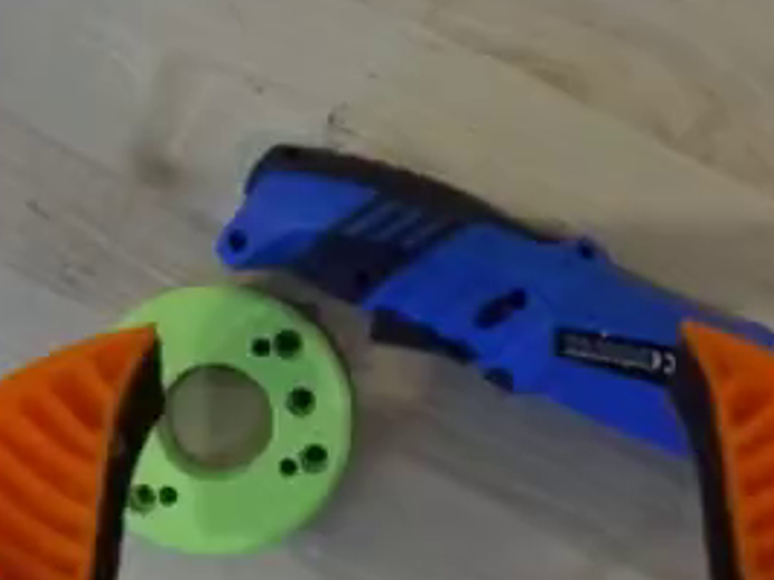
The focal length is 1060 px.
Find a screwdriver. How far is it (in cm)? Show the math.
Location: (476, 300)
Edge pixels: (472, 365), (527, 228)
Size in the image = sqrt((527 - 472)^2 + (365 - 228)^2) = 148 px
Actual size ≈ 4.6 cm
Depth = focal length * actual size / size in the image = 1060 * 4.6 / 148 = 32.9 cm
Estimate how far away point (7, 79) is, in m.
0.36
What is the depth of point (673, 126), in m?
0.37
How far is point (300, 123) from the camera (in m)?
0.36
